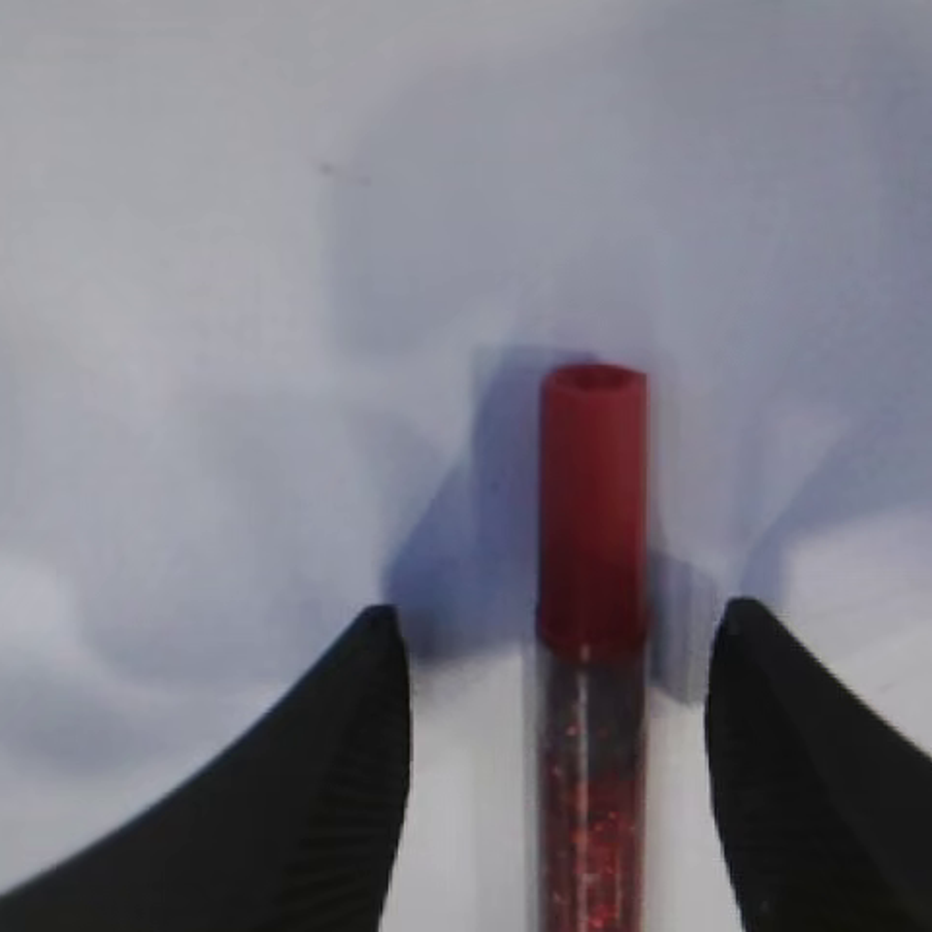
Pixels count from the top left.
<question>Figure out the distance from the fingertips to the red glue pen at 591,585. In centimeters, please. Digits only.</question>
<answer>1.4</answer>
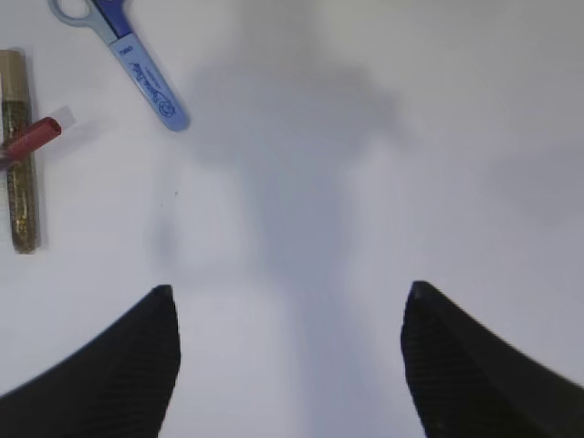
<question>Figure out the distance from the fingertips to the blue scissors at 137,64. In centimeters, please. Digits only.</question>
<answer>23.3</answer>
